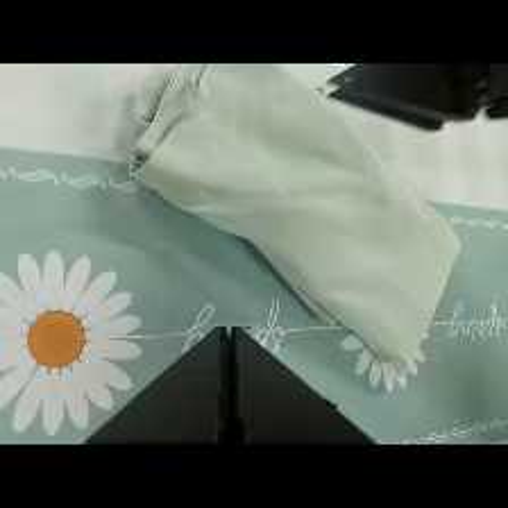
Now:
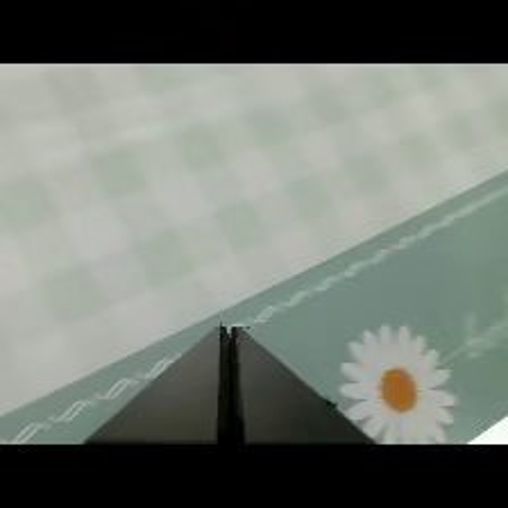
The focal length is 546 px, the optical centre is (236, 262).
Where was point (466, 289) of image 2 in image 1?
[475, 275]
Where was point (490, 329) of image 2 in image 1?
[486, 318]
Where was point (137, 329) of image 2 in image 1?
[214, 148]
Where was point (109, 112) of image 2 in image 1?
out of view
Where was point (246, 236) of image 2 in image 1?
[319, 133]
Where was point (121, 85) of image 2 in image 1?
out of view
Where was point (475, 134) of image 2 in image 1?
out of view
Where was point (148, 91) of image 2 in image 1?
out of view
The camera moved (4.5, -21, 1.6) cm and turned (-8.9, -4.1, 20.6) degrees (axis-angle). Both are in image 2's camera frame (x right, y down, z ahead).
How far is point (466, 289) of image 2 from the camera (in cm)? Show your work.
In image 1: (475, 275)
Lens distortion: small
Without the rotation = (475, 275) rotated by (8.9, 4.1, -20.6) degrees = (501, 93)
Disparity in y = 93 − 289 = -196 px
Pixels from centre = 93 − 262 = -169 px
Depth = (focal length × move down − pixels from centre × move ahead) / disparity = (546 × (-21) − (-169) × 1.6) / (-196) = (-11466 − (-270.4)) / (-196) = -11195.6 / (-196) = 57.1 cm
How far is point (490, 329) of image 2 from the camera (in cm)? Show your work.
In image 1: (486, 318)
Lens distortion: small
Without the rotation = (486, 318) rotated by (8.9, 4.1, -20.6) degrees = (525, 132)
Disparity in y = 132 − 329 = -197 px
Pixels from centre = 132 − 262 = -130 px
Depth = (focal length × move down − pixels from centre × move ahead) / disparity = (546 × (-21) − (-130) × 1.6) / (-197) = (-11466 − (-208)) / (-197) = -11258 / (-197) = 57.1 cm
